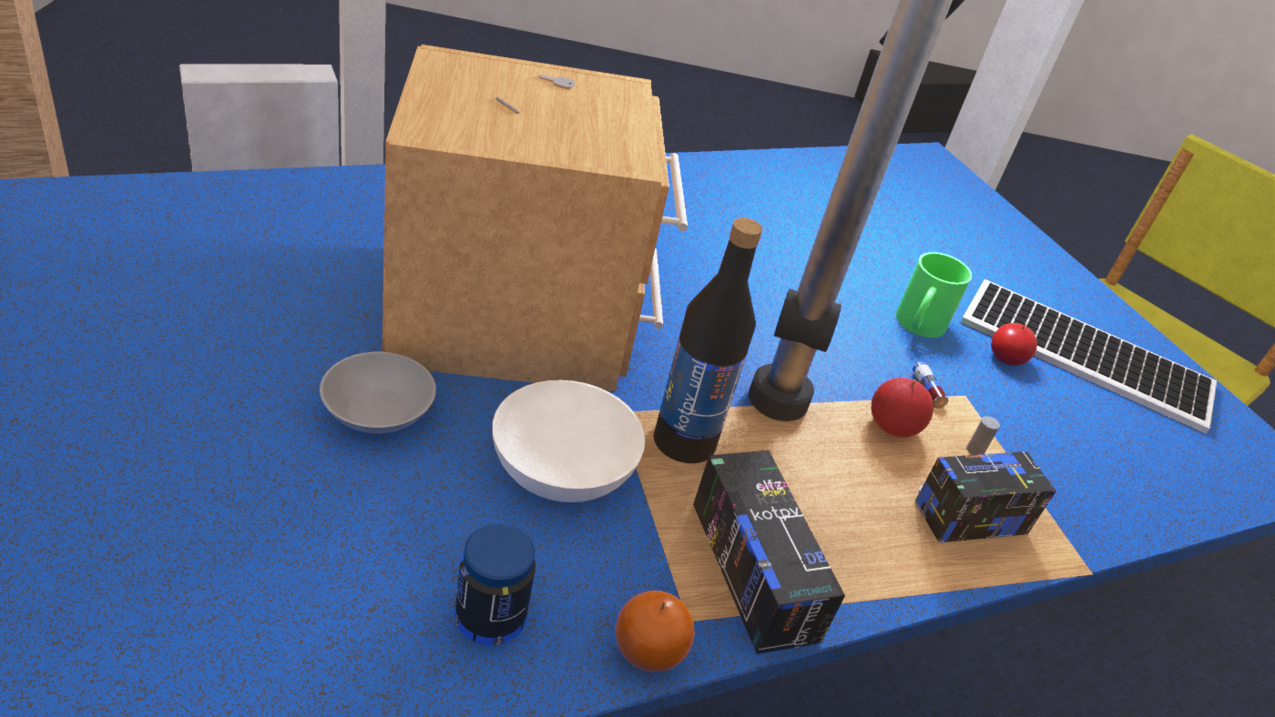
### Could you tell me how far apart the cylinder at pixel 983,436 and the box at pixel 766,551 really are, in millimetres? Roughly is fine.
413 mm

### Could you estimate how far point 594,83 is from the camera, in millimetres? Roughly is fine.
1177 mm

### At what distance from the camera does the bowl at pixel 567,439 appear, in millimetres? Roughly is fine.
1121 mm

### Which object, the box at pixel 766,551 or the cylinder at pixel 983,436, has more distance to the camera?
the cylinder

